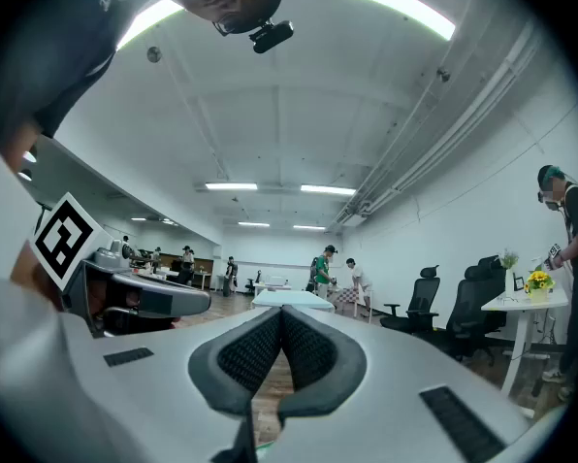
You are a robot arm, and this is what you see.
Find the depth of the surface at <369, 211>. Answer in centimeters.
Roughly 362.1 centimeters.
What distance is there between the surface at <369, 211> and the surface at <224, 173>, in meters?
Roughly 3.767 meters.
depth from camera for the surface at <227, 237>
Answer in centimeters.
Roughly 600.5 centimeters.
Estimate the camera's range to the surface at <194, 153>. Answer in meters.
Roughly 2.865 meters.
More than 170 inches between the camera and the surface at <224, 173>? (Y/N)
N.
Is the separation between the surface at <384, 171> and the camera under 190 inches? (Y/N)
Y.
